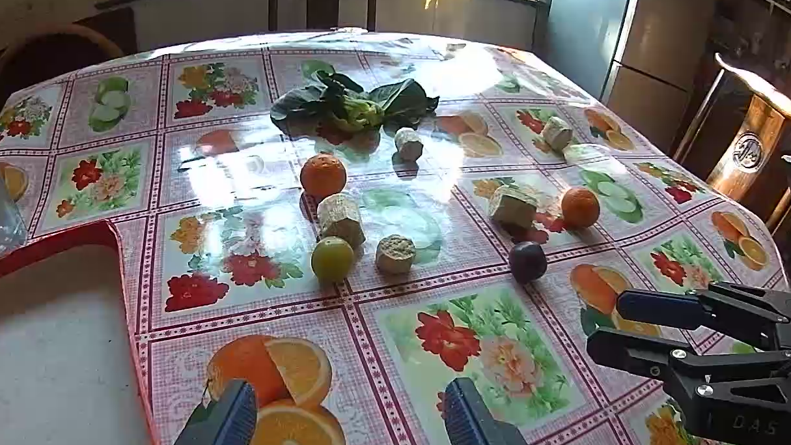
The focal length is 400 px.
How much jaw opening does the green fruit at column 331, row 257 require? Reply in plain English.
From the image, the width of the green fruit at column 331, row 257 is estimated at 0.025 m.
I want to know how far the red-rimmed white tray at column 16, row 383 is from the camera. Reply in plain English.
The red-rimmed white tray at column 16, row 383 sits 0.173 m from the camera.
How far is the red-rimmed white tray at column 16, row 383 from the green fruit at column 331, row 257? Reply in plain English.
The distance separating the red-rimmed white tray at column 16, row 383 and the green fruit at column 331, row 257 is roughly 0.213 m.
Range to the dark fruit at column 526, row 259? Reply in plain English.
The z-distance from the camera to the dark fruit at column 526, row 259 is 0.249 m.
